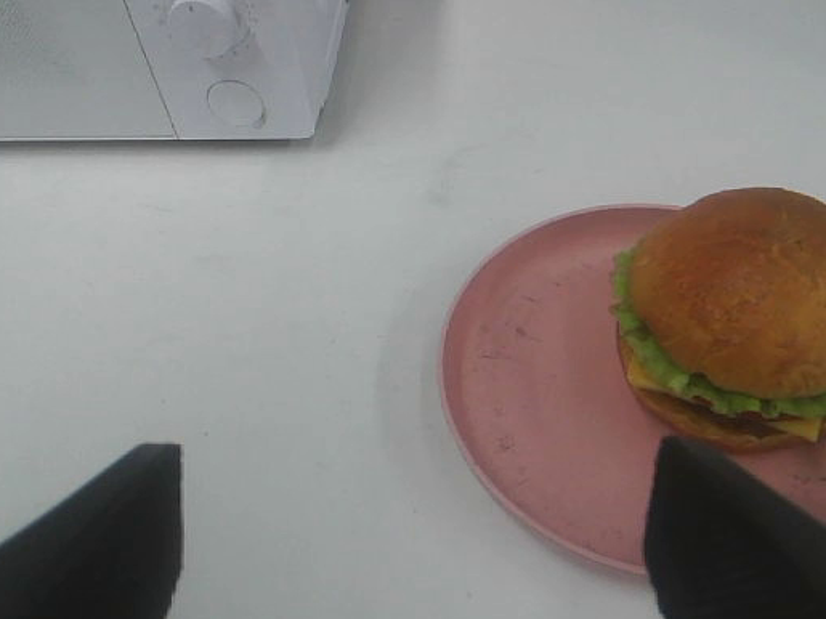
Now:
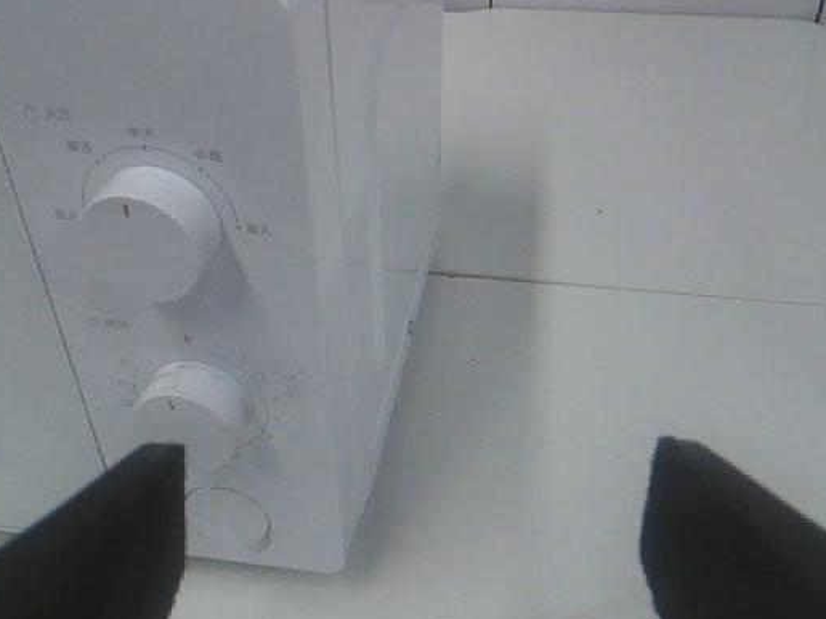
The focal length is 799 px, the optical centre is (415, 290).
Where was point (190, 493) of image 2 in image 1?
[210, 88]
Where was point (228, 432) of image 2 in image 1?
[228, 24]
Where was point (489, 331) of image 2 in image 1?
[408, 0]
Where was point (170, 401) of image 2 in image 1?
[190, 5]
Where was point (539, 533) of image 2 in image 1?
[442, 114]
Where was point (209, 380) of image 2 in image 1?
out of view
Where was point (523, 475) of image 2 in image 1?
[432, 85]
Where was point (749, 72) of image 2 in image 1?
out of view
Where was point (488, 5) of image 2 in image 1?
out of view
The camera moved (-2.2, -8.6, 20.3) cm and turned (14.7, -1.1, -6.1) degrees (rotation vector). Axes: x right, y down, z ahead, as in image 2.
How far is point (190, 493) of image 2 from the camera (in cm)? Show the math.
In image 1: (210, 88)
Lens distortion: small
Corrected for the turn = (210, 88) rotated by (-14.7, 1.1, 6.1) degrees = (244, 278)
Shift in y = 278 − 493 = -215 px
Pixels from centre = 278 − 290 = -12 px
Depth = (focal length × move down − pixels from centre × move ahead) / shift = (799 × (-8.6) − (-12) × 20.3) / (-215) = (-6871.4 − (-243.6)) / (-215) = -6627.8 / (-215) = 30.8 cm
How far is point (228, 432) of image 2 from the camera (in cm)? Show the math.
In image 1: (228, 24)
Lens distortion: small
Corrected for the turn = (228, 24) rotated by (-14.7, 1.1, 6.1) degrees = (270, 222)
Shift in y = 222 − 432 = -210 px
Pixels from centre = 222 − 290 = -68 px
Depth = (focal length × move down − pixels from centre × move ahead) / shift = (799 × (-8.6) − (-68) × 20.3) / (-210) = (-6871.4 − (-1380.4)) / (-210) = -5491 / (-210) = 26.1 cm
